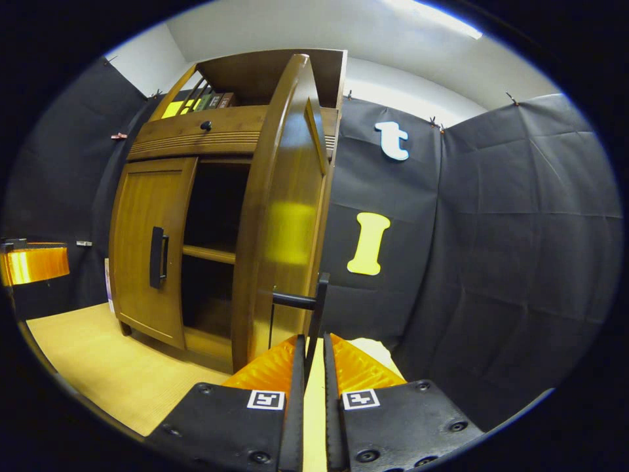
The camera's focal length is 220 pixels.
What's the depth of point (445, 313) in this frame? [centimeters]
75.2 centimeters
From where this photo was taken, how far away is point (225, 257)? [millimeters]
411 millimeters
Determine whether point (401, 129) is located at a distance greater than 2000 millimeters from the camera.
No
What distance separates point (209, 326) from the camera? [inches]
21.4 inches
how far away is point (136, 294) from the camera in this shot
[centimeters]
36.7 centimeters
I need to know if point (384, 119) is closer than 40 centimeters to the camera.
No
